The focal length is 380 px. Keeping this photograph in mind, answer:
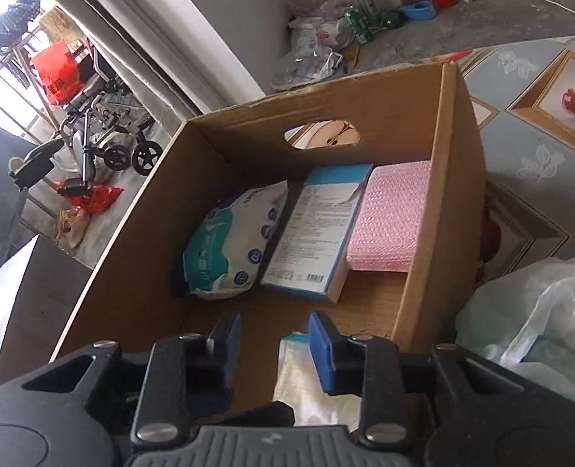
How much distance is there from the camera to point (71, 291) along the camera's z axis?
119.9 cm

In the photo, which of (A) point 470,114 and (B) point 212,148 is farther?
(B) point 212,148

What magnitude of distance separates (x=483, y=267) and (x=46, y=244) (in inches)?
53.01

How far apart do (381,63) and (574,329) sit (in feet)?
4.686

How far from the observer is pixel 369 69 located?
1.372 meters

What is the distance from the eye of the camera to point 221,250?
0.357m

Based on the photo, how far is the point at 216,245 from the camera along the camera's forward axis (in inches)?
14.30

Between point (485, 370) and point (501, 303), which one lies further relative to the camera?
point (501, 303)

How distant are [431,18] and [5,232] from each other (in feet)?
8.195

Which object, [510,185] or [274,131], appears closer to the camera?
[510,185]

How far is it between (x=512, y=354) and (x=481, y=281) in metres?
0.145

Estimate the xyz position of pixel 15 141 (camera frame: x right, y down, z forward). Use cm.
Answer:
(-164.7, -56.1, 189.7)

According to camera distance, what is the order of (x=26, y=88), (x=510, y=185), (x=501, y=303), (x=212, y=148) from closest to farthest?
(x=501, y=303) < (x=510, y=185) < (x=212, y=148) < (x=26, y=88)

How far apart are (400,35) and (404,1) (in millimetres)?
227

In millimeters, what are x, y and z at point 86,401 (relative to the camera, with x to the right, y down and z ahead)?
(-36, 31, 60)

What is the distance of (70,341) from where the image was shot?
0.994 ft

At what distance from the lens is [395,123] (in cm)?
30.7

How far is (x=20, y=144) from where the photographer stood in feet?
6.324

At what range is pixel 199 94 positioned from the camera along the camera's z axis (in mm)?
1542

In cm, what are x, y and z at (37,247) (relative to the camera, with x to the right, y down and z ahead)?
(-86.0, 5.1, 114.0)

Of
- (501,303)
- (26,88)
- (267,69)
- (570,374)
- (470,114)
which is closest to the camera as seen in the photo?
(570,374)

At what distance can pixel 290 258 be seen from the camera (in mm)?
341

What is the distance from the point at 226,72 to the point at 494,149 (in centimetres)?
138.1
